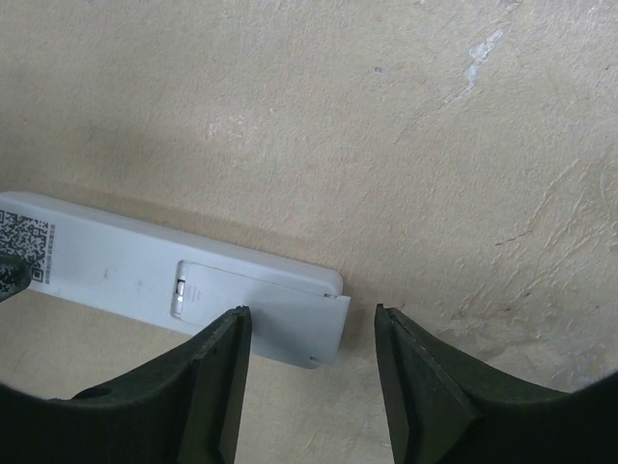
At what distance from the camera does pixel (225, 364) appear? No need to be exact. 11 centimeters
I'd like to know the distance between pixel (227, 98) and pixel (225, 364). No need to be exact. 11 centimeters
I want the one farther from the camera, pixel (198, 422) or pixel (604, 121). pixel (604, 121)
What depth would a depth sensor at the camera report for pixel (62, 270)? No need to be exact. 17 centimeters
Would pixel (379, 92) be more than 7.5 centimeters from the camera in this shot? True or false? true
What's the z-distance of pixel (180, 254) from the camera? No need to be exact. 16 centimeters
how far is it pixel (198, 422) to pixel (379, 92)
No need to be exact. 13 centimeters
What's the z-distance of pixel (227, 98) from the camera? No need to be exact. 17 centimeters
